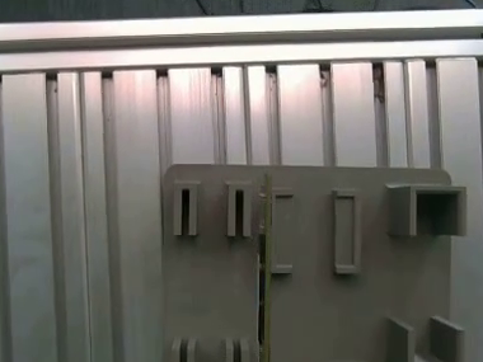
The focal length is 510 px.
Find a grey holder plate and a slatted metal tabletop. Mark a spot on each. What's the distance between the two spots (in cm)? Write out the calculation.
Grey holder plate: at (359, 310), depth ~ 36.1 cm
Slatted metal tabletop: at (15, 271), depth ~ 36.0 cm
Offset across the image ~ 24.8 cm
Depth offset = 36.1 - 36.0 = 0.1 cm
Straight-line distance = sqrt(offset across the image**2 + depth offset**2) = sqrt(24.8**2 + 0.1**2) = 24.8 cm
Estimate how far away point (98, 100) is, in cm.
36.5
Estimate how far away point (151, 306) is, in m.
0.36
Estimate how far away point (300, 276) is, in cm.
35.9
